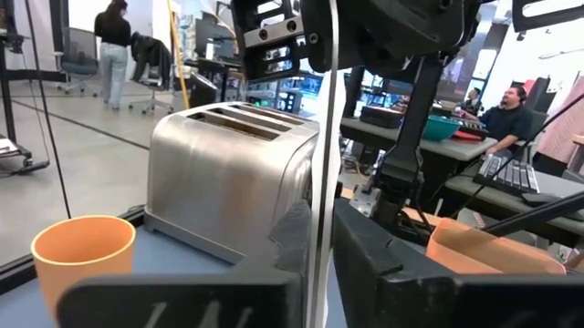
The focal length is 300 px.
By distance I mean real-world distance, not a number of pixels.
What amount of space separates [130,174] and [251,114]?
2714 mm

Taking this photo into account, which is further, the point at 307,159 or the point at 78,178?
the point at 78,178

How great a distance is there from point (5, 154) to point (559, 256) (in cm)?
346.8

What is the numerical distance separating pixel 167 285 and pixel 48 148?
3.777 metres

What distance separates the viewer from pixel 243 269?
2.34 inches

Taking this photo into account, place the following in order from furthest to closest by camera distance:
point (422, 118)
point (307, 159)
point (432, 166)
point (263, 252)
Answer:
point (432, 166)
point (422, 118)
point (307, 159)
point (263, 252)

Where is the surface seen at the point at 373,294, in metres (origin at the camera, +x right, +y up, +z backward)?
(0.017, -0.027, -0.063)

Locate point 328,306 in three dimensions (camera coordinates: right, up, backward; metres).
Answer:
(0.046, -0.187, -0.393)

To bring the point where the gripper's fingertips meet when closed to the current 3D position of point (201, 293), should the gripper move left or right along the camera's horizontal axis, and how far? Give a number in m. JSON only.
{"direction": "left", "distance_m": 0.021}

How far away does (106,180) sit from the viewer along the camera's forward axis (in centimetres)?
257.4

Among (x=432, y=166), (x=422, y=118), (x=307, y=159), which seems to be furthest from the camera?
(x=432, y=166)

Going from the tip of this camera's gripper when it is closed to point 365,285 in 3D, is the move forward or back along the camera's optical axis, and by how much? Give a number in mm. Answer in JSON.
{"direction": "back", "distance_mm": 42}

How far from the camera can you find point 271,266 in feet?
0.198

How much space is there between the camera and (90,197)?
2.288 metres

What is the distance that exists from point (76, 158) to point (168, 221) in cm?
312.7

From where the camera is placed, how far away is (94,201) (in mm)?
2227

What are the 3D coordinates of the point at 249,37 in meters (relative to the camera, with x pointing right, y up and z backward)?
(-0.029, 0.085, -0.192)

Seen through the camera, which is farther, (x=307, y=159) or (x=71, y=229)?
(x=307, y=159)

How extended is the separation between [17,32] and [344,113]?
253.7cm

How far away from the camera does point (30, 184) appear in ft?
7.510

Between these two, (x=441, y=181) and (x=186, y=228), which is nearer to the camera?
(x=186, y=228)

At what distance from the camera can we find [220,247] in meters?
0.425

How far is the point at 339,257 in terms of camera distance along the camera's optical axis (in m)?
0.087

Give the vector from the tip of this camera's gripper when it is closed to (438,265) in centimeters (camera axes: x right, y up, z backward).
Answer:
(2.1, -0.2, 4.7)

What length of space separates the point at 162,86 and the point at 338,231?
218.03 inches

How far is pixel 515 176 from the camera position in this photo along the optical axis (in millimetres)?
912

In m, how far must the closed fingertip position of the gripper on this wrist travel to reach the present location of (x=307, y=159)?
0.285
